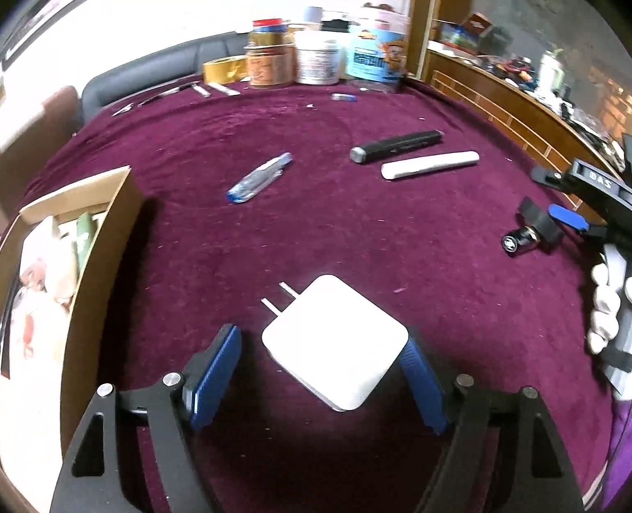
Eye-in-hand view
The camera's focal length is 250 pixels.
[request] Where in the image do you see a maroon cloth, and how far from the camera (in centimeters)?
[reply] (356,240), 15.8 centimeters
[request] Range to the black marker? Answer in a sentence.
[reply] It's 22.1 centimeters away.
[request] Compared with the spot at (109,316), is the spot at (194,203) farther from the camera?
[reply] Yes.
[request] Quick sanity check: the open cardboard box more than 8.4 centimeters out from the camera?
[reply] Yes.
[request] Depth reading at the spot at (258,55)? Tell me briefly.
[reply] Around 30.1 centimeters.
